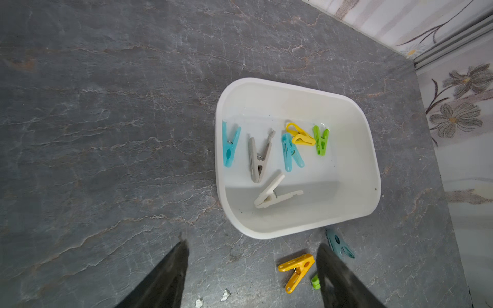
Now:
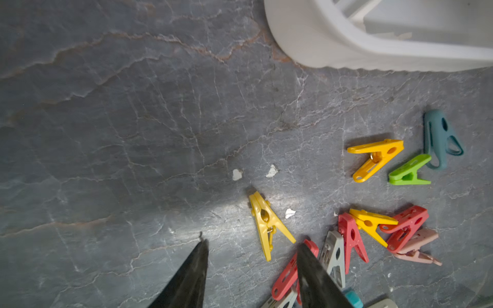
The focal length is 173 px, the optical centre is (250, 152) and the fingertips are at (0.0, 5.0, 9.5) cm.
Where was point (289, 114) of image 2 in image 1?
[236, 249]
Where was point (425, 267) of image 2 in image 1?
out of view
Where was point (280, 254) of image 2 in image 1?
out of view
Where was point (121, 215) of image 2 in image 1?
out of view
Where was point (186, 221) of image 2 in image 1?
out of view
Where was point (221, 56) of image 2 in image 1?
[191, 220]
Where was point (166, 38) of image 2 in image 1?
[157, 216]
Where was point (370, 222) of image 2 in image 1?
out of view
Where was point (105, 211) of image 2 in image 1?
out of view
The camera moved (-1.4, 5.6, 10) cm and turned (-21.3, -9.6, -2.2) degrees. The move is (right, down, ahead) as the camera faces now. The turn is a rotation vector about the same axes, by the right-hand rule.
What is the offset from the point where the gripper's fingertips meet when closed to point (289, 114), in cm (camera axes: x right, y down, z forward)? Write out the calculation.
In image 1: (236, 249)
Lens distortion: small, but non-square pixels can throw off triangulation
Depth ≈ 14.0 cm
Right of the camera ≈ 3.2 cm
Down from the camera ≈ -2.9 cm
Offset = (right, down, depth) − fingertips = (3.2, -2.9, 14.0) − (0.0, 5.0, 9.5) = (3.2, -7.9, 4.5) cm
Between the fingers? no
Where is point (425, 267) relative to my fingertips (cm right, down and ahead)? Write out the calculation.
In image 1: out of view, so can't triangulate
Depth ≈ 21.5 cm
Right of the camera ≈ 22.0 cm
Down from the camera ≈ 13.5 cm
Offset = (right, down, depth) − fingertips = (22.0, 13.5, 21.5) − (0.0, 5.0, 9.5) = (22.0, 8.5, 12.0) cm
Between the fingers? no
